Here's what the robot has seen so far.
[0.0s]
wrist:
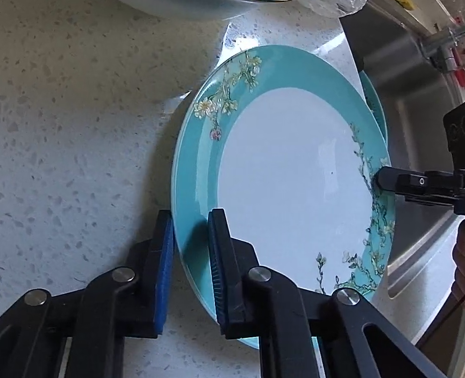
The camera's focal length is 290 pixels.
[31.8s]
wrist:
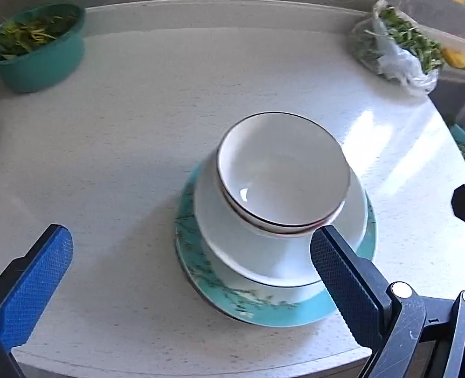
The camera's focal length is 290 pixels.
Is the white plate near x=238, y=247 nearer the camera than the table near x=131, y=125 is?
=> Yes
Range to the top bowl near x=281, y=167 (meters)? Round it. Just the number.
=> 0.25
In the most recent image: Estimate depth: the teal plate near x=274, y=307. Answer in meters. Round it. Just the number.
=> 0.24
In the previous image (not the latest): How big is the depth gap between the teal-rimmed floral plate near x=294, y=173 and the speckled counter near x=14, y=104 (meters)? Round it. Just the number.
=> 0.06
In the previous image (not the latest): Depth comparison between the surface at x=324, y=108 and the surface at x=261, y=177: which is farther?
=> surface at x=324, y=108
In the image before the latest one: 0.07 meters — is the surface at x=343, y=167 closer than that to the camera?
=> No
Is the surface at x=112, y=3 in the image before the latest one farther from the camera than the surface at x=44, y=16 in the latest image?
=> No
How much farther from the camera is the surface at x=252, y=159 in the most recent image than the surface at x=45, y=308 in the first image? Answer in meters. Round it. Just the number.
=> 0.19
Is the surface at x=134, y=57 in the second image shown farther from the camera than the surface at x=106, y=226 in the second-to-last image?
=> Yes
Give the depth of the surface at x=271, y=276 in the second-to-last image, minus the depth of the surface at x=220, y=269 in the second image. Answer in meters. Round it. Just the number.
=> -0.18
